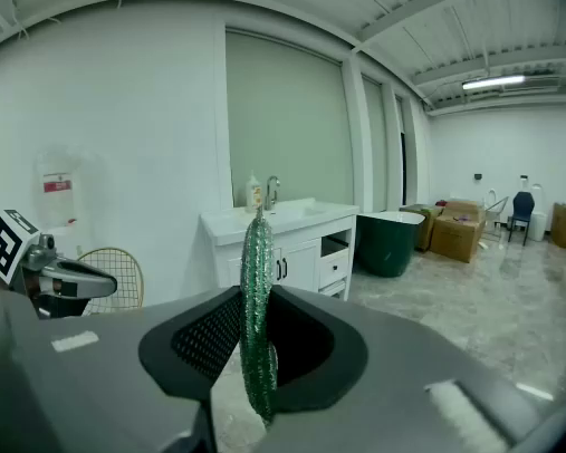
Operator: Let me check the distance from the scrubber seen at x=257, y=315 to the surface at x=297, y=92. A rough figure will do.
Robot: Approximately 191 centimeters.
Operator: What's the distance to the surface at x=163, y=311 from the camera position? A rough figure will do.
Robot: Maybe 7 centimeters.
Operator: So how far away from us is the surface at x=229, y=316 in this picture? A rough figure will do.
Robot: It's roughly 8 centimeters from the lens.
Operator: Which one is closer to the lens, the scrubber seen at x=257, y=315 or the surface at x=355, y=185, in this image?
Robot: The scrubber seen at x=257, y=315, by the look of it.
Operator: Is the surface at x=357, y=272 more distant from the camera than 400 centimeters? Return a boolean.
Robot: false
